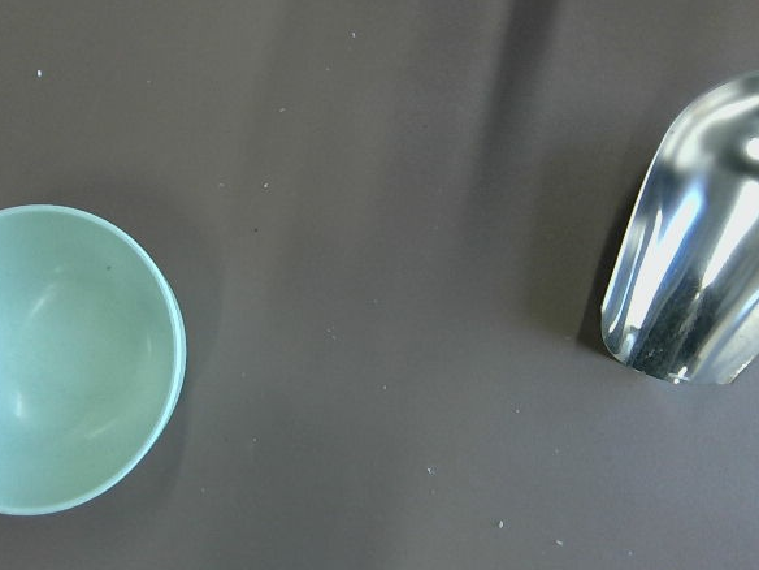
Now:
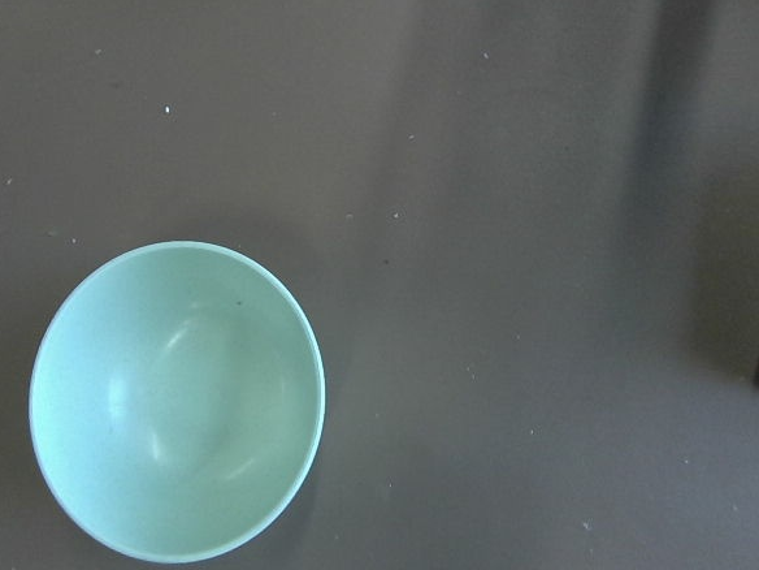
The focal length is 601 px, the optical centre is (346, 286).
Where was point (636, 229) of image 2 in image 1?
[482, 203]
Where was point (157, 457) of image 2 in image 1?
[24, 418]
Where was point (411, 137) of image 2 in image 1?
[281, 110]
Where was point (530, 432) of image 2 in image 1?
[383, 388]
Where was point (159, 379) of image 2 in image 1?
[28, 342]
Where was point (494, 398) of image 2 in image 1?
[352, 358]
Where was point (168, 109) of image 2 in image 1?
[40, 73]
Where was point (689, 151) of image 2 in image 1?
[531, 133]
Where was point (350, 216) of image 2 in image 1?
[221, 185]
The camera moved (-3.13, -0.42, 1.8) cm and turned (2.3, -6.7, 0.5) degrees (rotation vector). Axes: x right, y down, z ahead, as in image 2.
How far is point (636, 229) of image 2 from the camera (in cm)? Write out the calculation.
Same point in image 1: (482, 203)
Lens distortion: small
Corrected for the turn = (482, 203) rotated by (-2.3, 6.7, -0.5) degrees = (557, 224)
Disparity in x = 557 - 636 = -79 px
Pixels from centre = 557 - 346 = 211 px
Depth = (focal length × move right - pixels from centre × move ahead) / disparity = (601 × (-3.13) - 211 × 1.8) / (-79) = (-1881.13 - 379.8) / (-79) = -2260.93 / (-79) = 28.6 cm
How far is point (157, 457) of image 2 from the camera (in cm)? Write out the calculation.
Same point in image 1: (24, 418)
Lens distortion: small
Corrected for the turn = (24, 418) rotated by (-2.3, 6.7, -0.5) degrees = (108, 438)
Disparity in x = 108 - 157 = -49 px
Pixels from centre = 108 - 346 = -238 px
Depth = (focal length × move right - pixels from centre × move ahead) / disparity = (601 × (-3.13) - (-238) × 1.8) / (-49) = (-1881.13 - (-428.4)) / (-49) = -1452.73 / (-49) = 29.6 cm
